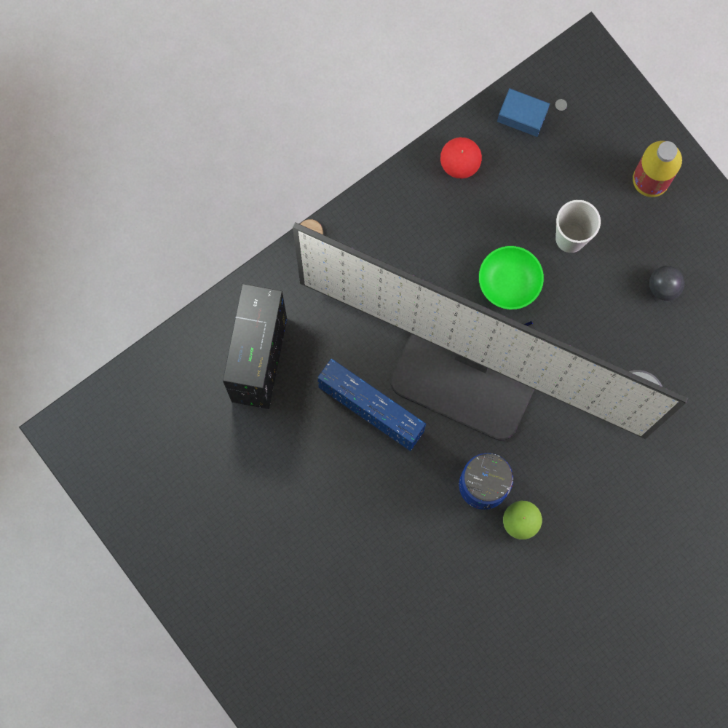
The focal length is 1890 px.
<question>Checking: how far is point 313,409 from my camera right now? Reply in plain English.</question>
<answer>Seen from the camera, point 313,409 lies at a depth of 3.06 meters.</answer>
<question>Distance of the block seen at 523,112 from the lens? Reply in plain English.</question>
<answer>The distance between the lens and the block seen at 523,112 is 3.10 meters.</answer>
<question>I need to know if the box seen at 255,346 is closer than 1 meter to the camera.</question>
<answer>No</answer>
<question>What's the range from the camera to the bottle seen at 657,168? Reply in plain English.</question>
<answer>In this image, the depth of the bottle seen at 657,168 is roughly 3.00 meters.</answer>
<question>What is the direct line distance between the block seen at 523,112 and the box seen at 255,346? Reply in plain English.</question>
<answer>The direct distance between the block seen at 523,112 and the box seen at 255,346 works out to 0.62 meters.</answer>
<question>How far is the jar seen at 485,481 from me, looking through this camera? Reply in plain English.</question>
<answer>The picture puts the jar seen at 485,481 at a depth of 2.93 meters.</answer>
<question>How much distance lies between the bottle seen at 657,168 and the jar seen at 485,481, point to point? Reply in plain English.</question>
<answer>From the bottle seen at 657,168 to the jar seen at 485,481 it is 0.57 meters.</answer>
